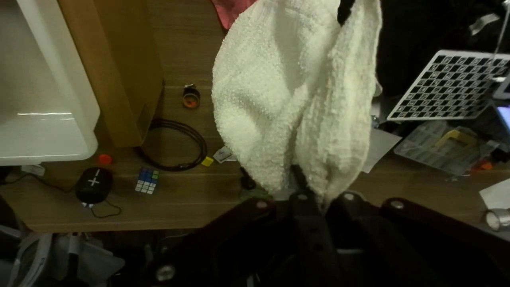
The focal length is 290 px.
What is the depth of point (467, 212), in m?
1.222
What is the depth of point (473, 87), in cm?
67.3
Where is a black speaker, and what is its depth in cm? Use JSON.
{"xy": [94, 184], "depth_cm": 89.8}
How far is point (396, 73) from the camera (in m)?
0.631
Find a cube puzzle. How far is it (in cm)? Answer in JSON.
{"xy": [146, 181], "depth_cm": 95.1}
